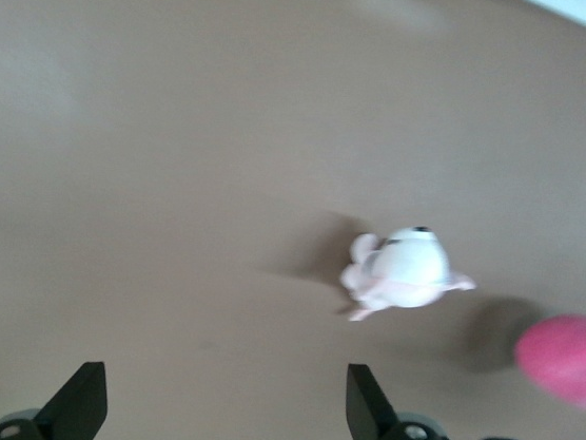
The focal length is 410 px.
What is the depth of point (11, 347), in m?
0.627
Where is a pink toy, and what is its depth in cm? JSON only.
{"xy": [557, 358], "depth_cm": 67.2}
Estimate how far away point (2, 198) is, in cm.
58.5
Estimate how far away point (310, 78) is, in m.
0.617
